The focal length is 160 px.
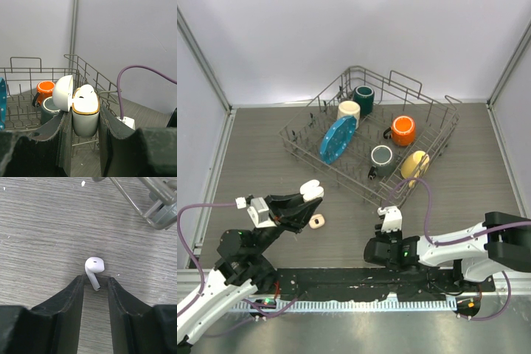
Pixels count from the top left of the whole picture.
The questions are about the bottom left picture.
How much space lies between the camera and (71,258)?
15.4cm

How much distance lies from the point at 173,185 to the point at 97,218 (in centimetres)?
7.3

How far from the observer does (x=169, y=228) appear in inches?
5.70

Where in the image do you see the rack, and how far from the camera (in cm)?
(168, 210), 10.8 cm

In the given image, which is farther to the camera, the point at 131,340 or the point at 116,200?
the point at 116,200

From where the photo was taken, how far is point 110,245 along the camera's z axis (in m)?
0.15

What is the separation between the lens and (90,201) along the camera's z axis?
0.15 metres

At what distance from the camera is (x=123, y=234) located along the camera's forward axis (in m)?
0.15

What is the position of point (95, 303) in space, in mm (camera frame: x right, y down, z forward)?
(7, 36, 152)

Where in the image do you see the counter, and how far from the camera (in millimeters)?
(17, 227), 160 millimeters

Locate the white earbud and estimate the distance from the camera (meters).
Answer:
[94,265], 0.141 meters

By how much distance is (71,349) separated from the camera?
0.280 feet

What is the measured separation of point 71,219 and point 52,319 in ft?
0.40

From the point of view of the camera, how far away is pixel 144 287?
0.482 ft

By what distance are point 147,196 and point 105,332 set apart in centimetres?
13.7

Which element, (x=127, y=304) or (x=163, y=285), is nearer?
(x=127, y=304)

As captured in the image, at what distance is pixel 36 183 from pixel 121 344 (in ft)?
0.53

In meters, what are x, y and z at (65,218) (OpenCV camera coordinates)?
(-0.022, -0.047, 0.155)

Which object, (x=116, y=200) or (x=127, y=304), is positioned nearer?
(x=127, y=304)

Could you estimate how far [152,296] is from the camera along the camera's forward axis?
146 mm
